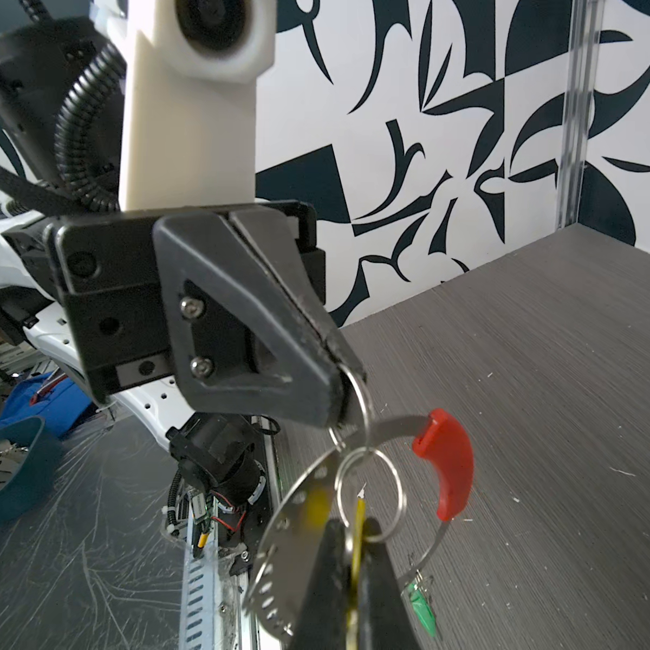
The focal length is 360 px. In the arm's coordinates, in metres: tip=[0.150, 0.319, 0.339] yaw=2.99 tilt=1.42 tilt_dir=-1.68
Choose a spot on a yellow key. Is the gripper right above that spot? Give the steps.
Yellow key: at (361, 514)
Where the gripper would land: below the picture
Offset right in the picture ≈ 0.006 m
Offset up in the picture ≈ 0.002 m
Picture right, in the arm's axes = (cos(yaw), sin(yaw)) = (cos(2.99), sin(2.99)) = (-0.989, 0.151)
Picture up, in the arm's axes = (-sin(yaw), cos(yaw)) = (-0.151, -0.989)
Move = offset right · picture right + offset up · picture up = 0.006 · (-0.989, 0.151) + 0.002 · (-0.151, -0.989) = (-0.006, -0.001) m
New position = tip + move = (0.150, 0.319) + (-0.006, -0.001) = (0.144, 0.318) m
Length of the move = √((-0.006)² + (-0.001)²) = 0.006 m
Lined up (within 0.02 m)? 0.006 < 0.02, so yes
